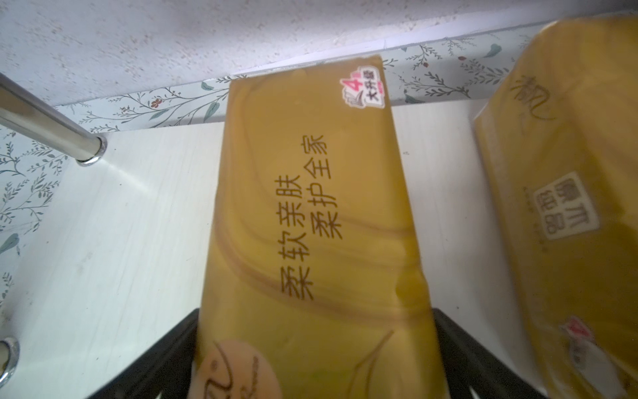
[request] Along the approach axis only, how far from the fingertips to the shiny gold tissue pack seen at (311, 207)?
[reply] 0.011 meters
